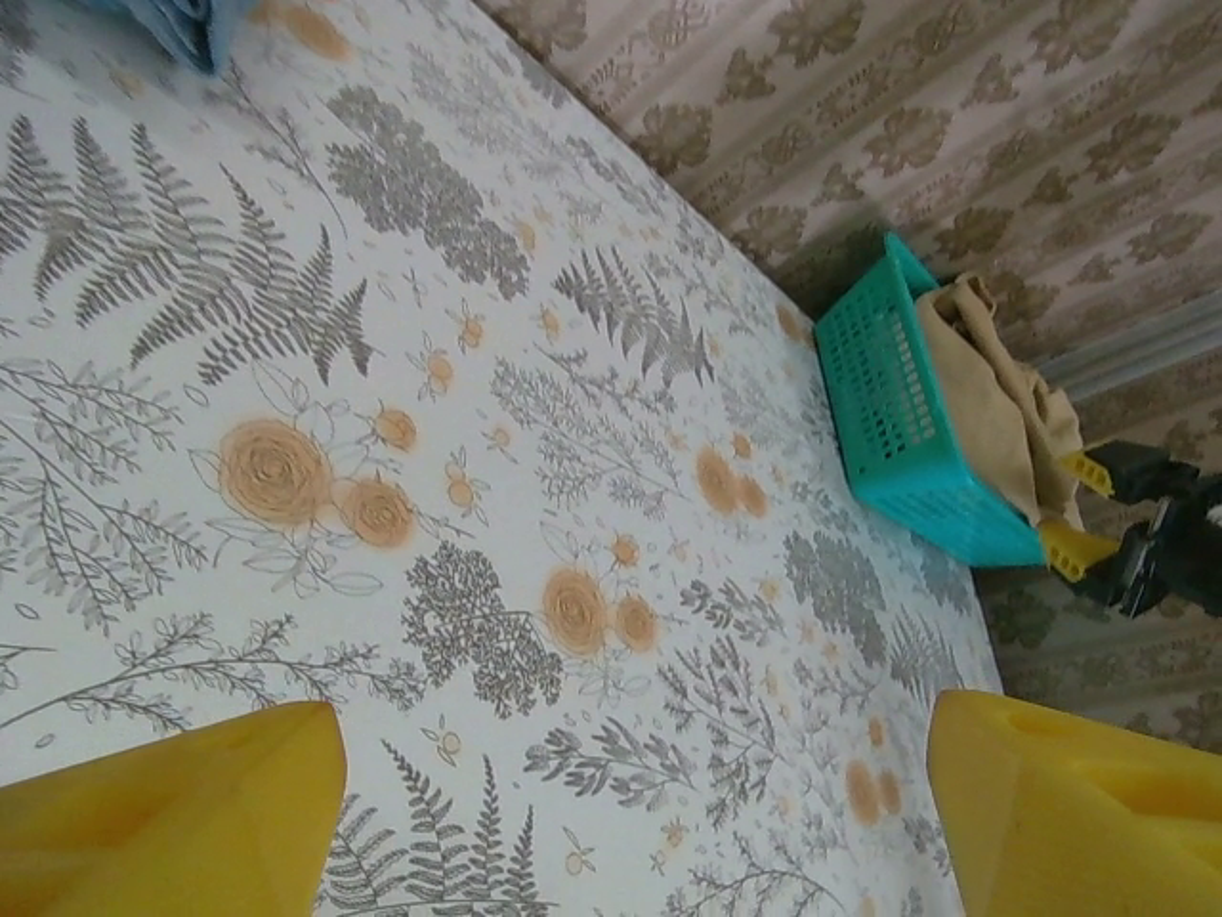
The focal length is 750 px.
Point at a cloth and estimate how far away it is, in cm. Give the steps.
Location: (1016, 425)
Endpoints: (940, 289), (1067, 520)
Apparent size = √((1067 - 940)² + (520 - 289)²) = 264 px
True size ≈ 23.6 cm
Depth = focal length · true size / apparent size = 750 · 23.6 / 264 = 67.0 cm
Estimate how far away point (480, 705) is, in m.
0.287
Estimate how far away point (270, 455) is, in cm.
26.2
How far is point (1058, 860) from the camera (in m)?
0.067
